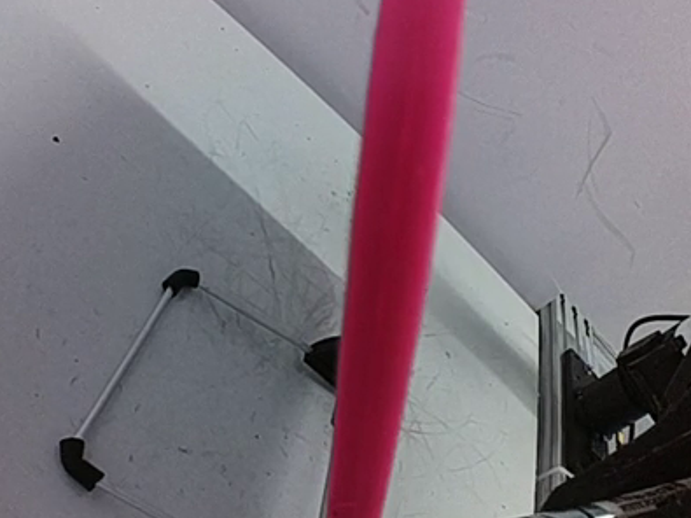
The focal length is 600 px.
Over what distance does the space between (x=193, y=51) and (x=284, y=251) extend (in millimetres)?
245

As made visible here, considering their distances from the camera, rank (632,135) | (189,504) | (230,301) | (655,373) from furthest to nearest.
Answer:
(632,135), (655,373), (230,301), (189,504)

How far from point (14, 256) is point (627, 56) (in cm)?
62.6

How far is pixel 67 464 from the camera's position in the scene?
0.775ft

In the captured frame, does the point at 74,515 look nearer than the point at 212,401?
Yes

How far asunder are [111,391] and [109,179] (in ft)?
0.502

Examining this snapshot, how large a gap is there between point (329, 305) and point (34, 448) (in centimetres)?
25.6

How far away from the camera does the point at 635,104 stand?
0.616 meters

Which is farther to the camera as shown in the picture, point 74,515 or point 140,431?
point 140,431

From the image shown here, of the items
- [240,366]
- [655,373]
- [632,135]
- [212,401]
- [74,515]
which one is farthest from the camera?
[632,135]

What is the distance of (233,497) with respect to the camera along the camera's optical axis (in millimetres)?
288

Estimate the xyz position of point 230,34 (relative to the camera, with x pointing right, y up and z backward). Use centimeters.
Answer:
(-12.9, 25.2, -62.9)

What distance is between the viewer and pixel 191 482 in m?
0.278

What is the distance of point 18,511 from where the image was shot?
0.687 feet

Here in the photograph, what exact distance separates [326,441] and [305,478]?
0.034m

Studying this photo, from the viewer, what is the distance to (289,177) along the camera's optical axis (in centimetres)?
52.3

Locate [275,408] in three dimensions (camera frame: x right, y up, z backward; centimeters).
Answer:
(-4.2, -9.0, -34.8)

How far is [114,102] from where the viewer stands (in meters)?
0.421

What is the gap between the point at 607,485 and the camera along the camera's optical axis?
0.443 feet

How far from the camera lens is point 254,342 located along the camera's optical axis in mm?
372

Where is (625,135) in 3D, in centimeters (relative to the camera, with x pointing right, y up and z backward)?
(32.6, 14.5, -63.5)

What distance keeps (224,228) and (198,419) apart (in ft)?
0.517

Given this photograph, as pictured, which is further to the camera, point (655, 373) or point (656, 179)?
point (656, 179)
